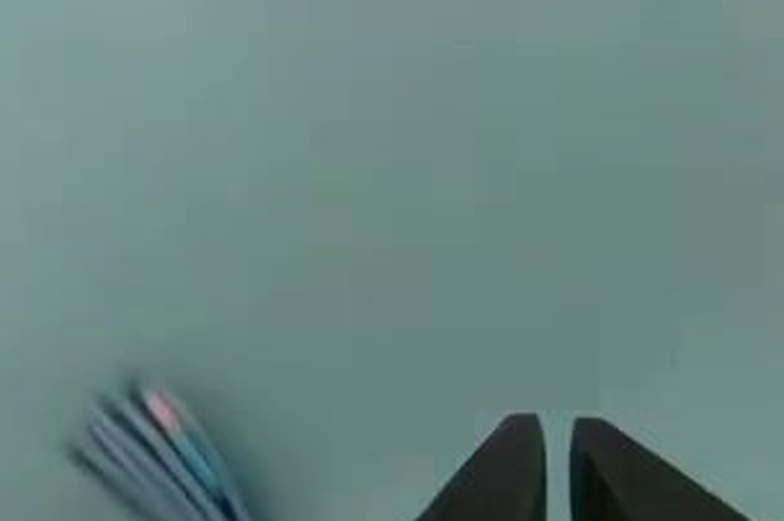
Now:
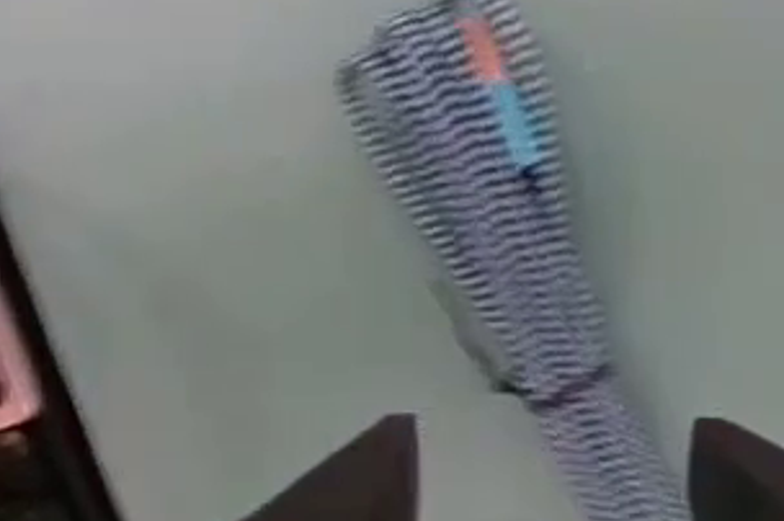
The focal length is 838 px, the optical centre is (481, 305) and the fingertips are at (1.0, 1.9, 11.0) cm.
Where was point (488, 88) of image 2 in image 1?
[175, 442]
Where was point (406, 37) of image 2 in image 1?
[110, 418]
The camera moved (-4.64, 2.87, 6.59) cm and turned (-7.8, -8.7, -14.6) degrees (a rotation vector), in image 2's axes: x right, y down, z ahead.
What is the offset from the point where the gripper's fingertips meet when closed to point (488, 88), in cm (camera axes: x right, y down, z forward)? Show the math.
In image 1: (175, 442)
Lens distortion: small
Corrected for the turn = (175, 442) rotated by (7.8, 8.7, 14.6) degrees = (304, 263)
Parallax in x = 304 - 488 = -184 px
Pixels from centre = 304 - 481 = -177 px
Depth = (focal length · move right - pixels from centre · move ahead) / parallax = (838 · (-4.64) - (-177) · 6.59) / (-184) = (-3888.32 - (-1166.43)) / (-184) = -2721.89 / (-184) = 14.8 cm
Right of the camera = (x - centre x) · depth / focal length = (488 - 481) · 14.8 / 838 = 0.1 cm
Down from the camera = (y - centre y) · depth / focal length = (88 - 305) · 14.8 / 838 = -3.8 cm
Offset = (right, down, depth) - fingertips = (0.1, -3.8, 14.8) - (1.0, 1.9, 11.0) = (-0.9, -5.7, 3.8) cm
Between the fingers? no
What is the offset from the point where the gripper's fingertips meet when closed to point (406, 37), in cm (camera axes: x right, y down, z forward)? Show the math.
In image 1: (110, 418)
Lens distortion: small
Corrected for the turn = (110, 418) rotated by (7.8, 8.7, 14.6) degrees = (252, 225)
Parallax in y = 225 - 37 = 188 px
Pixels from centre = 225 - 305 = -80 px
Depth = (focal length · move down - pixels from centre · move ahead) / parallax = (838 · 2.87 - (-80) · 6.59) / 188 = (2405.06 - (-527.2)) / 188 = 2932.26 / 188 = 15.6 cm
Right of the camera = (x - centre x) · depth / focal length = (406 - 481) · 15.6 / 838 = -1.4 cm
Down from the camera = (y - centre y) · depth / focal length = (37 - 305) · 15.6 / 838 = -5.0 cm
Offset = (right, down, depth) - fingertips = (-1.4, -5.0, 15.6) - (1.0, 1.9, 11.0) = (-2.4, -6.9, 4.6) cm
Between the fingers? no
